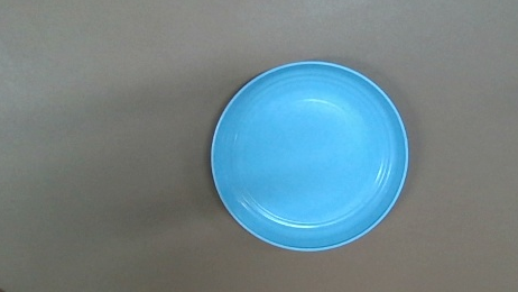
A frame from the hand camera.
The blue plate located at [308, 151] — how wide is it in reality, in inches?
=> 7.8 in
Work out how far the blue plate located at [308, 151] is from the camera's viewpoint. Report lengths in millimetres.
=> 452 mm
